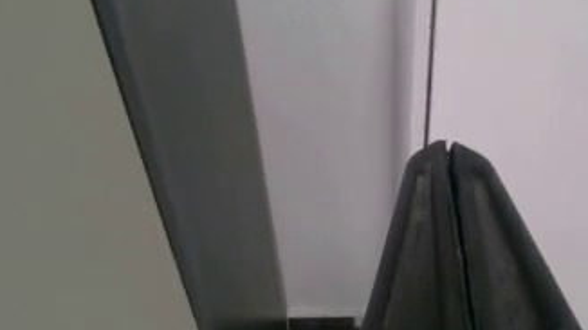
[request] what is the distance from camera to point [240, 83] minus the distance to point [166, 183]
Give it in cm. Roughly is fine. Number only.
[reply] 21
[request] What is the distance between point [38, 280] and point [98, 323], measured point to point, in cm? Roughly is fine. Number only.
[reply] 6
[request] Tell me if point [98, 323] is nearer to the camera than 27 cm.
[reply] No
